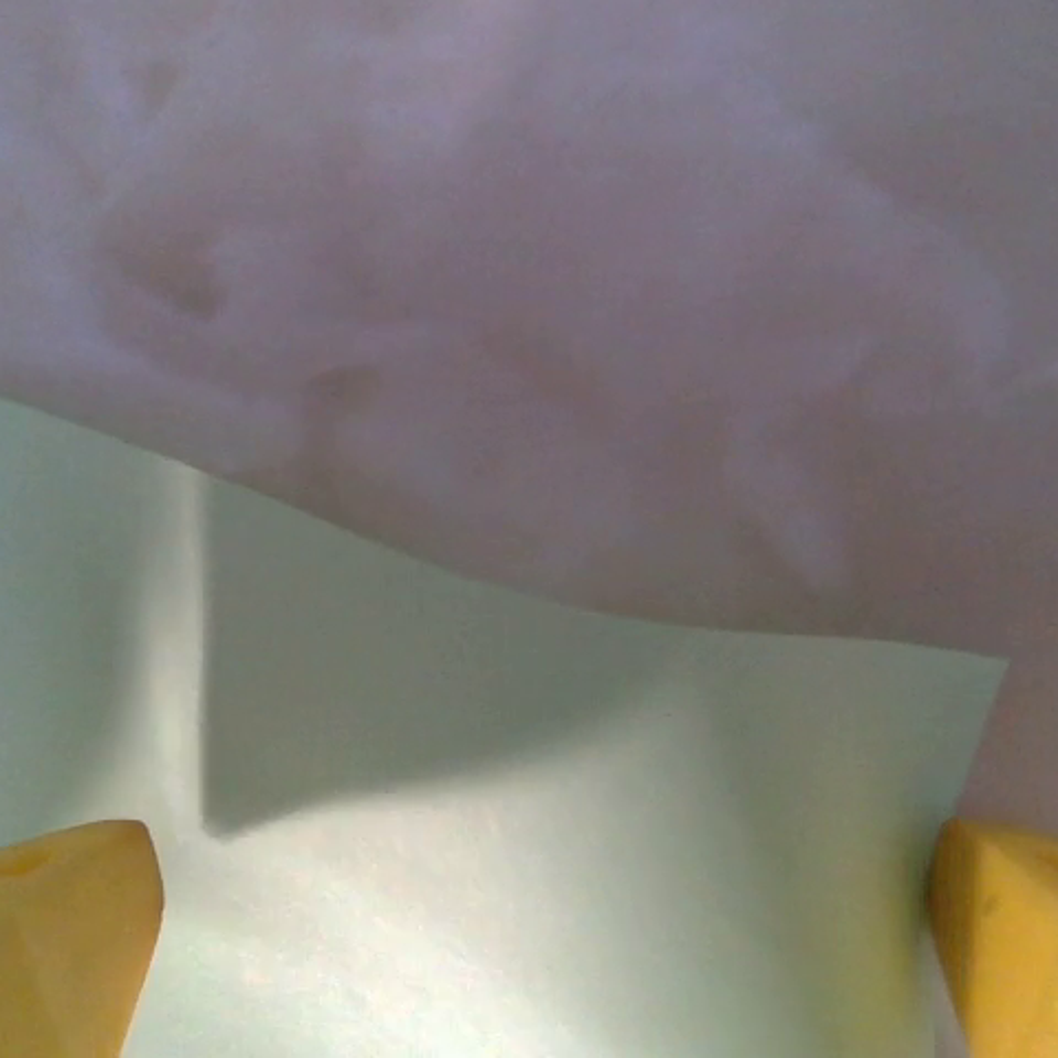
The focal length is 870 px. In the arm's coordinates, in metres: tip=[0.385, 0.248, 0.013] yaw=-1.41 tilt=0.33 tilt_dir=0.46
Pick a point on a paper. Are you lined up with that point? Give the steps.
Paper: pixel (466, 816)
Where the gripper would land: (546, 855)
Gap right in the picture: about -0.010 m
Gap up in the picture: about 0.004 m
Picture right, in the arm's axes = (cos(yaw), sin(yaw)) = (cos(-1.41), sin(-1.41)) = (0.160, -0.987)
Picture up, in the arm's axes = (-sin(yaw), cos(yaw)) = (0.987, 0.160)
Move = gap right * picture right + gap up * picture up = -0.010 * (0.160, -0.987) + 0.004 * (0.987, 0.160) = (0.002, 0.011) m
Goal = tip + move = (0.385, 0.248) + (0.002, 0.011) = (0.387, 0.259) m
Distance to move = sqrt(0.002^2 + 0.011^2) = 0.011 m
Lined up (within 0.02 m)? 0.011 < 0.02, so yes
